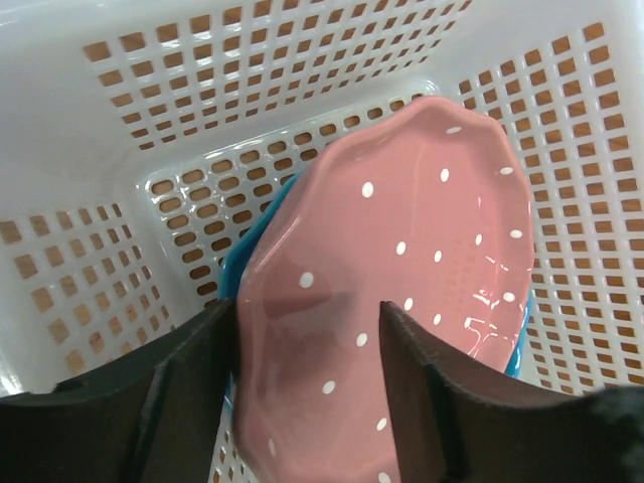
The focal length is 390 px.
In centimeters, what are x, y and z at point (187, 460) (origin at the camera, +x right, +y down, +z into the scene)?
(-3.5, 5.3, 9.6)

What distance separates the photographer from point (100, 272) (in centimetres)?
14.5

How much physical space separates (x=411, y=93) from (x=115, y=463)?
0.765 ft

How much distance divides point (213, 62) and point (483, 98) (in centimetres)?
15.8

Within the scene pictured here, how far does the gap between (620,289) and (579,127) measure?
90 millimetres

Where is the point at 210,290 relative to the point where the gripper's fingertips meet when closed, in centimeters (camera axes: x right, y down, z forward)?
(-5.5, 0.0, 6.2)

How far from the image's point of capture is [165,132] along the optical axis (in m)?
0.173

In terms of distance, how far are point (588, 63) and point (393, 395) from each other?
0.175 m

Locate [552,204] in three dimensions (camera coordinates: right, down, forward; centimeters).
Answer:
(12.7, -2.3, 22.0)

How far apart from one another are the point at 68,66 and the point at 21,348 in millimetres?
78

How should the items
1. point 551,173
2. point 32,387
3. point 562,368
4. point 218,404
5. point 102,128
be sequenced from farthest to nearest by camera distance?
point 562,368 → point 551,173 → point 102,128 → point 218,404 → point 32,387

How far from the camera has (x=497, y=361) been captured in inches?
8.22

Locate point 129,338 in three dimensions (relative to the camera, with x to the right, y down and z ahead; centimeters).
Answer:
(-7.6, 3.6, 14.8)

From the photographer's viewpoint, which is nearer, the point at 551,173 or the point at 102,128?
the point at 102,128

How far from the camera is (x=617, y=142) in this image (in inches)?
7.24

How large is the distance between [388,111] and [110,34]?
0.162 m

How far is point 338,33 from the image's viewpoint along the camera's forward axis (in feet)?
0.520

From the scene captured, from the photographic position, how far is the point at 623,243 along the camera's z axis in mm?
199

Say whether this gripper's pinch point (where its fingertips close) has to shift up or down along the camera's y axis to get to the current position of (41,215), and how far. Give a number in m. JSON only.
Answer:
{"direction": "up", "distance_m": 0.034}

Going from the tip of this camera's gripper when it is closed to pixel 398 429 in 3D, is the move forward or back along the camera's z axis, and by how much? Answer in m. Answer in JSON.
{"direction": "back", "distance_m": 0.036}

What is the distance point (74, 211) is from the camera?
14.3cm

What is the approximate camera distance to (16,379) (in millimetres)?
98

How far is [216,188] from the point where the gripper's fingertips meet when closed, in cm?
9.4

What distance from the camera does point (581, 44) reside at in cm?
17.9

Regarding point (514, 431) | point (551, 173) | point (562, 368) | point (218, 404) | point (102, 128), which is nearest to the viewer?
point (514, 431)

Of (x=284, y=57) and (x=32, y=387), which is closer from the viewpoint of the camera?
(x=32, y=387)

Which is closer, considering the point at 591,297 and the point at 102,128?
the point at 102,128
